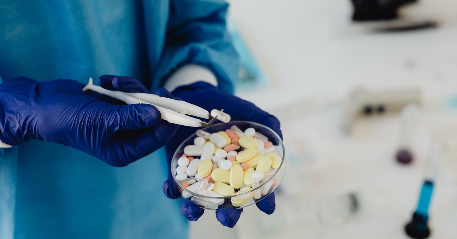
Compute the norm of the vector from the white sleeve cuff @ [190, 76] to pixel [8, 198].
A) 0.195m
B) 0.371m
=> A) 0.195m
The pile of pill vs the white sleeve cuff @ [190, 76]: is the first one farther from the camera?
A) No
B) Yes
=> A) No
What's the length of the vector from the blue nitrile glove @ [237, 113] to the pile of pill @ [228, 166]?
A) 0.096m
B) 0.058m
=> B) 0.058m
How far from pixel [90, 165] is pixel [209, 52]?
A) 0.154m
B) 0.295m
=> A) 0.154m
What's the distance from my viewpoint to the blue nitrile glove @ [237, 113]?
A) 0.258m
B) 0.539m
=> B) 0.539m
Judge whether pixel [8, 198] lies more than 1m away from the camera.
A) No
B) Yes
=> A) No
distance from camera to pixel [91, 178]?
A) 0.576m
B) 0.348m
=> A) 0.576m
